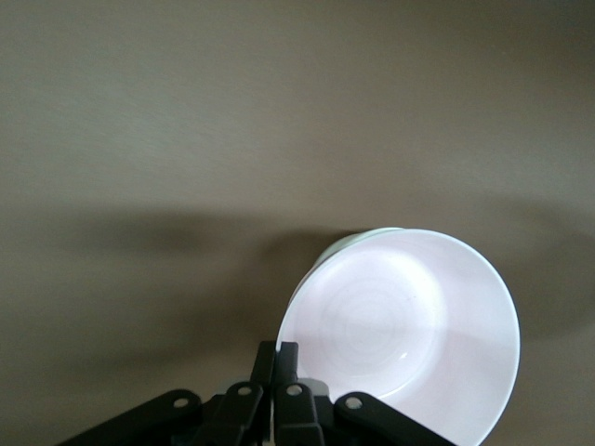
Depth reading at the pink bowl at (410, 324)?
20.0 centimeters
So how far away from us is point (158, 42) in this picture?
24.1 centimeters
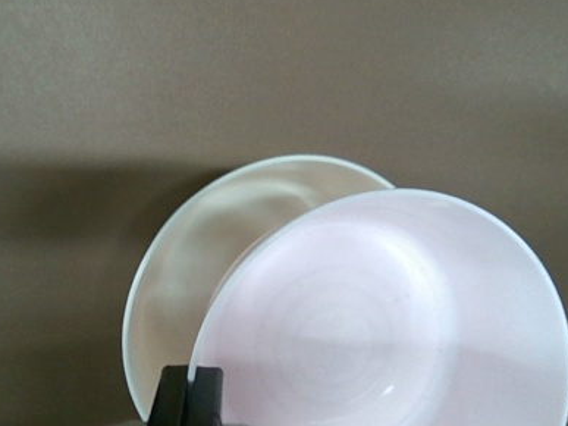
Depth reading at the pink bowl at (391, 340)?
20.4 centimeters
So how far away from us is point (479, 359) in this picture?
19.4 centimeters
